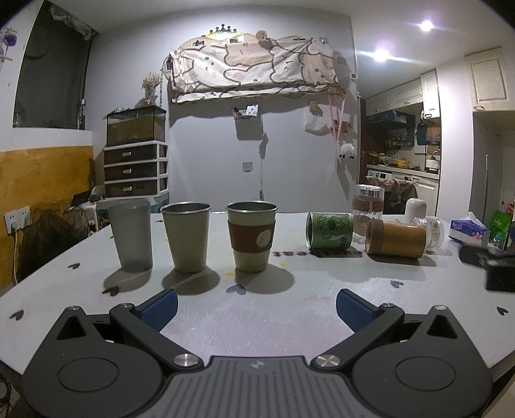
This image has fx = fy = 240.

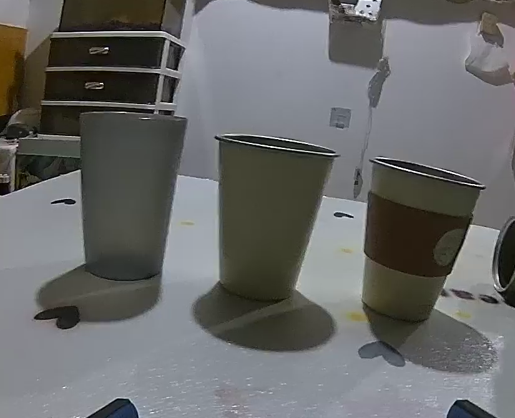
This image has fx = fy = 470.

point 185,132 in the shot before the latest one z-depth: 1.232 m
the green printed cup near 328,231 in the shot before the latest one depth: 0.439 m
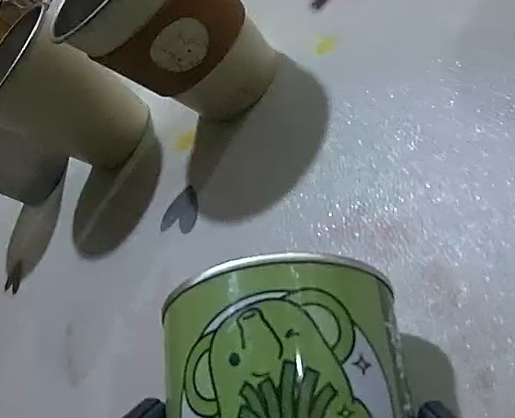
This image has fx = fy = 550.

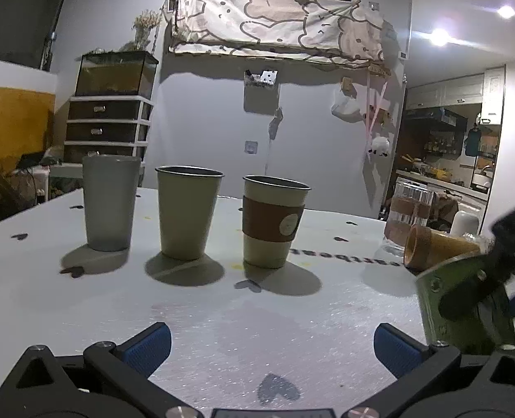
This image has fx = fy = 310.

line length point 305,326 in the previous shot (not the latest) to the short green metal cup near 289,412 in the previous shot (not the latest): 0.019 m
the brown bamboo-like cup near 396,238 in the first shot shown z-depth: 0.401 m
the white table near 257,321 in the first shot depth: 0.265 m
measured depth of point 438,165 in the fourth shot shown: 3.117 m
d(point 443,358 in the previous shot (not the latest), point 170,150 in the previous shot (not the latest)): 0.209 m
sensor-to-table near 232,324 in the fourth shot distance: 0.241 m
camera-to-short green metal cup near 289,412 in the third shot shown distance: 0.105 m
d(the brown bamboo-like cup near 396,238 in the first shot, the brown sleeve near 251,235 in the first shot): 0.276 m
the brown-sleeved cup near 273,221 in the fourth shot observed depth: 0.347 m
